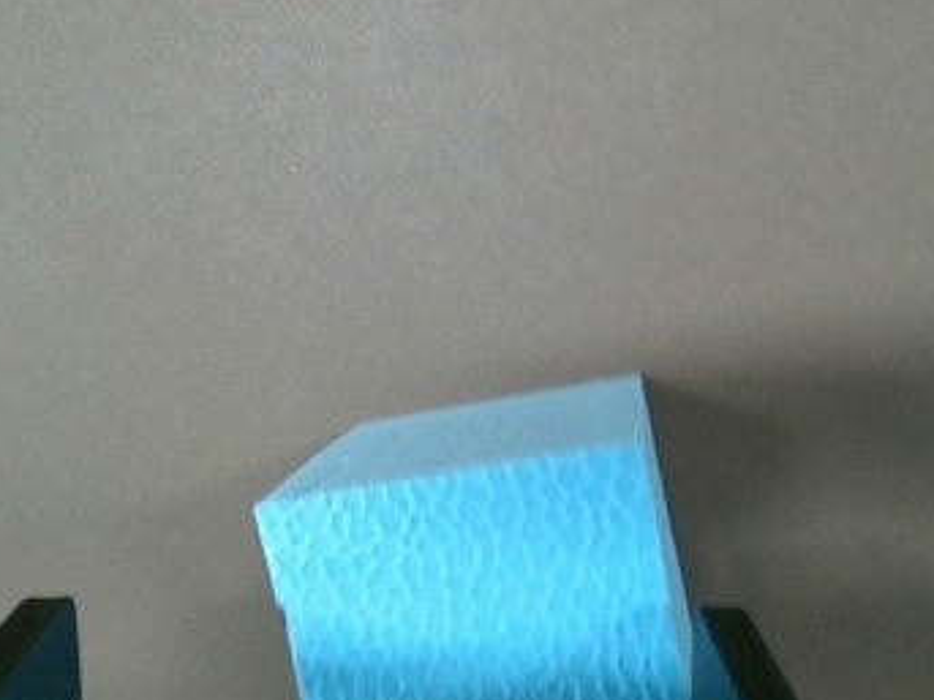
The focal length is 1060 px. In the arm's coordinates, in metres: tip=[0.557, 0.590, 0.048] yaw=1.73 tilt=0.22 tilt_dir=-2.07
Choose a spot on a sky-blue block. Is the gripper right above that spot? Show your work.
Sky-blue block: pixel (472, 559)
Spot straight below the gripper: (395, 627)
Gap right in the picture ~ 0.014 m
Gap up in the picture ~ 0.013 m
Picture right, in the arm's axes = (cos(yaw), sin(yaw)) = (cos(1.73), sin(1.73)) = (-0.159, 0.987)
Picture up, in the arm's axes = (-sin(yaw), cos(yaw)) = (-0.987, -0.159)
Move = gap right * picture right + gap up * picture up = 0.014 * (-0.159, 0.987) + 0.013 * (-0.987, -0.159) = (-0.015, 0.012) m
New position = tip + move = (0.557, 0.590) + (-0.015, 0.012) = (0.542, 0.602) m
Distance to move = sqrt((-0.015)**2 + 0.012**2) = 0.019 m
Lined up (within 0.02 m)? 0.019 < 0.02, so yes
